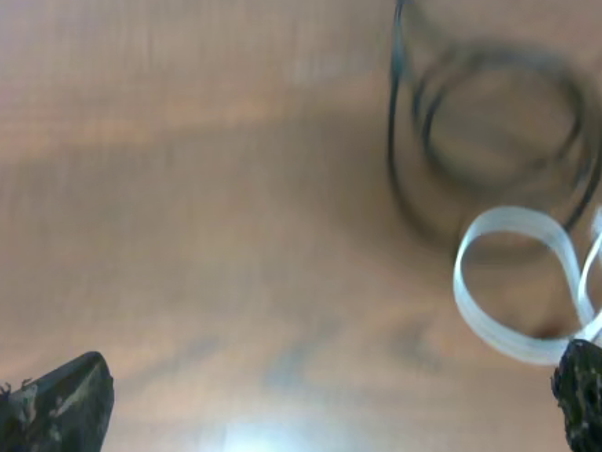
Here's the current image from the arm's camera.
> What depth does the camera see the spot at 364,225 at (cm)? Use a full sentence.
The distance between the lens and the spot at 364,225 is 34.9 cm.
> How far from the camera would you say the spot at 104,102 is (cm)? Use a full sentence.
Along the camera's viewing axis, the spot at 104,102 is 41.5 cm out.
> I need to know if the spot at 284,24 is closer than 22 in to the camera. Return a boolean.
true
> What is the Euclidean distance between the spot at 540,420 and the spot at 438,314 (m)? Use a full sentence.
The straight-line distance between the spot at 540,420 and the spot at 438,314 is 0.096 m.
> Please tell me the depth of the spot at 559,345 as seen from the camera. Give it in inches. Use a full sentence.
The range from the camera to the spot at 559,345 is 12.0 in.
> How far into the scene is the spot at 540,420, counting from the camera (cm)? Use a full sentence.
The depth of the spot at 540,420 is 29.2 cm.
